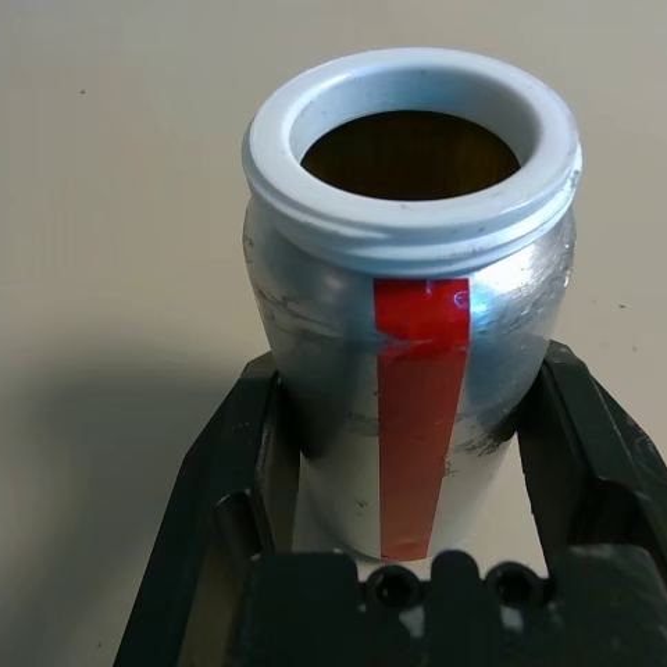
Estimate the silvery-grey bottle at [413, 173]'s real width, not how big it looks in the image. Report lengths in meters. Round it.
0.04
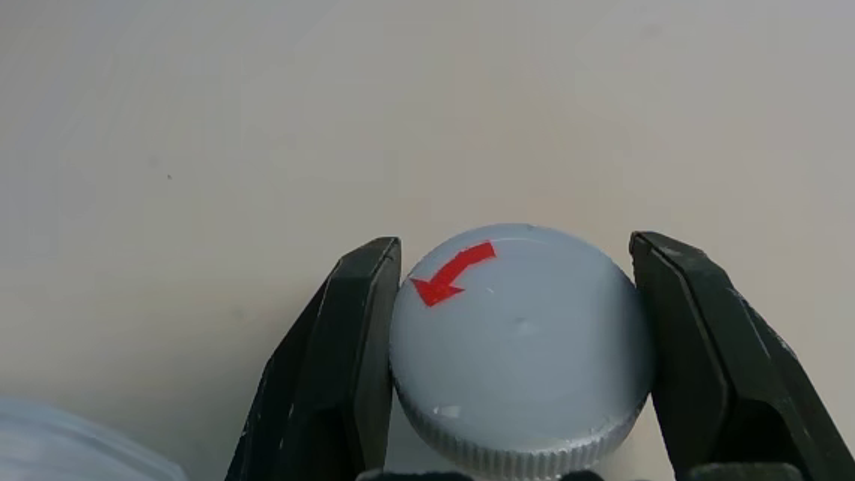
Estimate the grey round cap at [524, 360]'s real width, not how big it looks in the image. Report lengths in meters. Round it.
0.05
